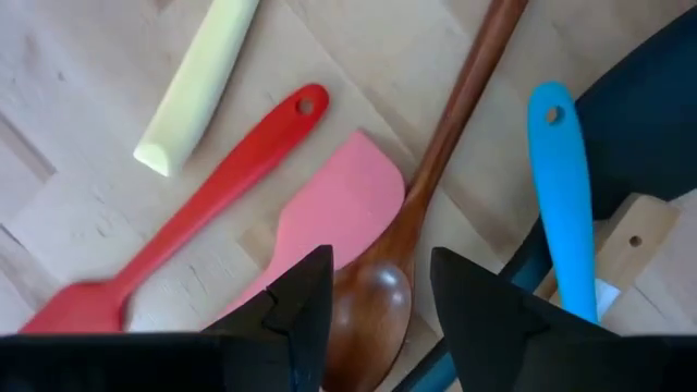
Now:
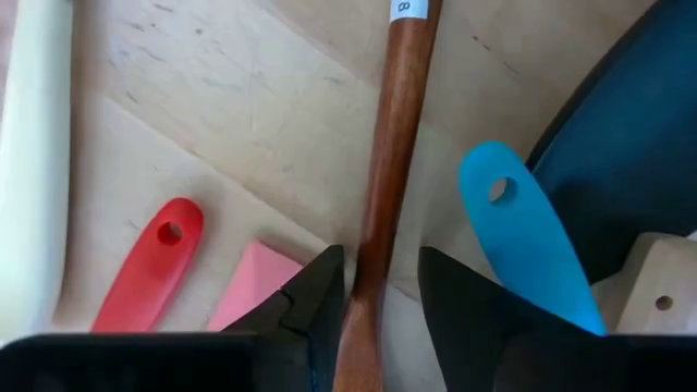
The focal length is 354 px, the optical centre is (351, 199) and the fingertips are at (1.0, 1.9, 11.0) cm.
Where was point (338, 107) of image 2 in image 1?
[444, 50]
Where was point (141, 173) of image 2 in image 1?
[290, 61]
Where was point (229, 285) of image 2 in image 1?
[327, 163]
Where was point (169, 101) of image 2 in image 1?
[327, 14]
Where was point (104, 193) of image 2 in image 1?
[257, 71]
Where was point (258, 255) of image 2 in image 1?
[357, 141]
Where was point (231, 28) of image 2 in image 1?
out of view
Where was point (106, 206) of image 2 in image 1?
[256, 79]
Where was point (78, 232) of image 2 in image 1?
[230, 94]
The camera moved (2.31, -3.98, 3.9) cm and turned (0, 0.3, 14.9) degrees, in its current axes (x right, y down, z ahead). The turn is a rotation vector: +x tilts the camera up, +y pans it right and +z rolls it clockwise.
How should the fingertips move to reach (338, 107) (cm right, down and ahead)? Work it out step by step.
Match in image 1: (444, 50)
Lens distortion: small
With the camera's turn undone = (444, 50) rotated by (0, -0.3, -14.9) degrees = (401, 32)
Parallax in y = 32 - 107 = -75 px
Pixels from centre = 32 - 199 = -167 px
Depth = (focal length * move down - pixels from centre * move ahead) / parallax = (354 * (-3.98) - (-167) * 3.9) / (-75) = (-1408.92 - (-651.3)) / (-75) = -757.62 / (-75) = 10.1 cm
Right of the camera = (x - centre x) * depth / focal length = (338 - 351) * 10.1 / 354 = -0.4 cm
Down from the camera = (y - centre y) * depth / focal length = (107 - 199) * 10.1 / 354 = -2.6 cm
Offset = (right, down, depth) - fingertips = (-0.4, -2.6, 10.1) - (1.0, 1.9, 11.0) = (-1.4, -4.5, -0.9) cm
Between the fingers? no
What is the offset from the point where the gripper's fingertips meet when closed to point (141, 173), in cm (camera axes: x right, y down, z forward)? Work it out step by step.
Match in image 1: (290, 61)
Lens distortion: small
With the camera's turn undone = (290, 61) rotated by (0, -0.3, -14.9) degrees = (255, 81)
Parallax in x = 255 - 141 = 114 px
Pixels from centre = 255 - 351 = -96 px
Depth = (focal length * move right - pixels from centre * move ahead) / parallax = (354 * 2.31 - (-96) * 3.9) / 114 = (817.74 - (-374.4)) / 114 = 1192.14 / 114 = 10.5 cm
Right of the camera = (x - centre x) * depth / focal length = (141 - 351) * 10.5 / 354 = -6.2 cm
Down from the camera = (y - centre y) * depth / focal length = (173 - 199) * 10.5 / 354 = -0.8 cm
Offset = (right, down, depth) - fingertips = (-6.2, -0.8, 10.5) - (1.0, 1.9, 11.0) = (-7.2, -2.7, -0.5) cm
Between the fingers? no
